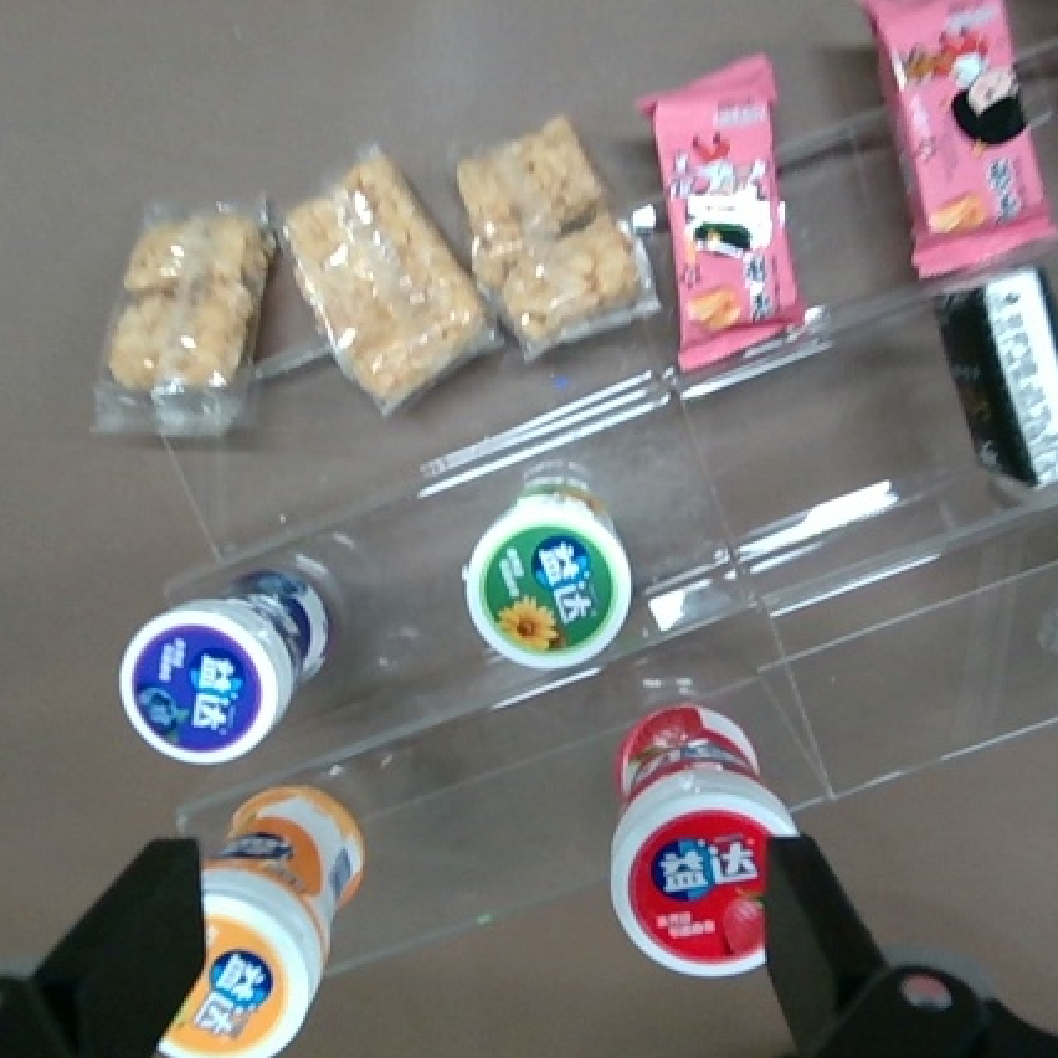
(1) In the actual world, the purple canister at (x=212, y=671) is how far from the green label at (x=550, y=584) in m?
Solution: Estimated: 0.119 meters.
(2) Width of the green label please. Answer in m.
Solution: 0.041 meters, roughly.
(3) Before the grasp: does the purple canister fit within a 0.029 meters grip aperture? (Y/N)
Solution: N
